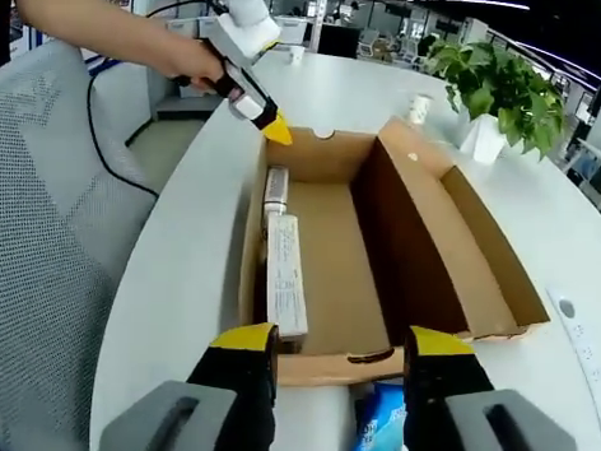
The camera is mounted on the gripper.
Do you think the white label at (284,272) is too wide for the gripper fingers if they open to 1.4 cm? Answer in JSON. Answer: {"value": true}
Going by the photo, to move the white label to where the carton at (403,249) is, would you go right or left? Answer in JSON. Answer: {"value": "right"}
